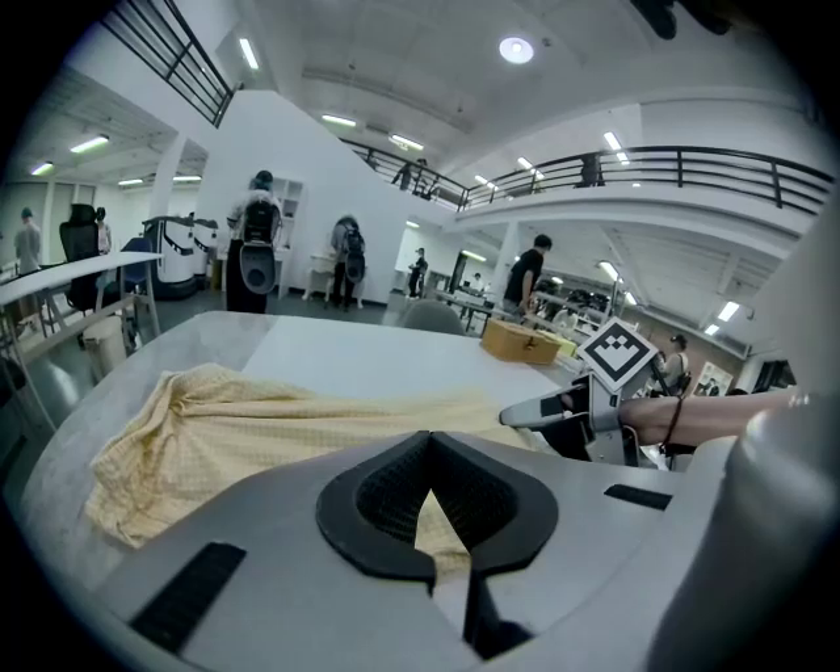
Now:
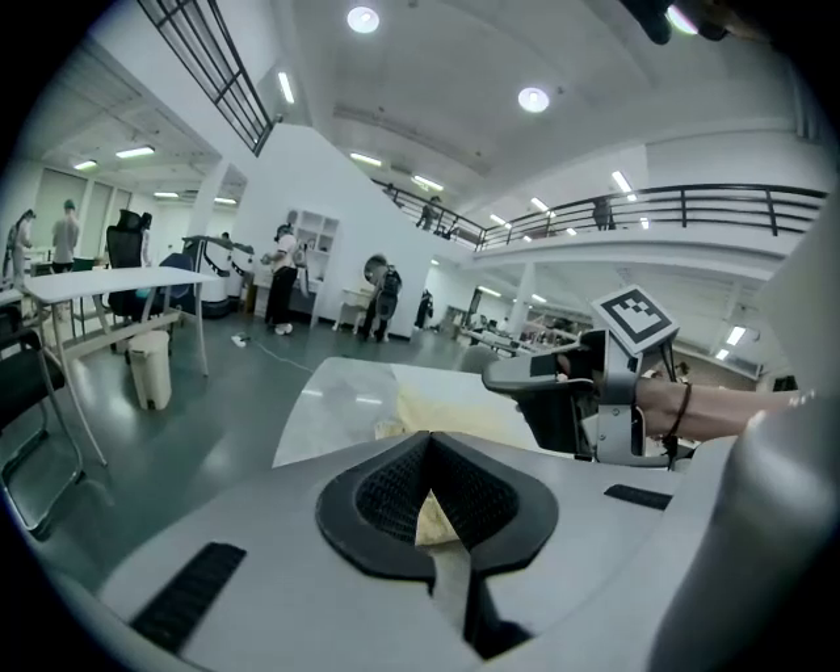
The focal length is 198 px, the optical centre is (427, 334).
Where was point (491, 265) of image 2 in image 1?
[473, 226]
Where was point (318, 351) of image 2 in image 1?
hidden
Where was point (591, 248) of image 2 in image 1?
[578, 206]
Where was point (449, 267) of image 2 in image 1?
[431, 230]
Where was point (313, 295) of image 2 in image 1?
[279, 264]
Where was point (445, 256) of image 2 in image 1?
[425, 218]
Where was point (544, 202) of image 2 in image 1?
[529, 161]
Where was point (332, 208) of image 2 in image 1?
[298, 172]
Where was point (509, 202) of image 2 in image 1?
[495, 161]
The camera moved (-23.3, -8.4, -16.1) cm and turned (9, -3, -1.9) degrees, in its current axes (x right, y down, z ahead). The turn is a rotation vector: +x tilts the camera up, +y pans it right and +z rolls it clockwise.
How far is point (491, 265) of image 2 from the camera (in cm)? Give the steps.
Match in image 1: (473, 226)
Lens distortion: too large to triangulate
Depth ≈ 500.3 cm
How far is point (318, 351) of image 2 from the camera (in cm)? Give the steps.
Match in image 1: hidden, so can't triangulate
Depth ≈ 232.3 cm
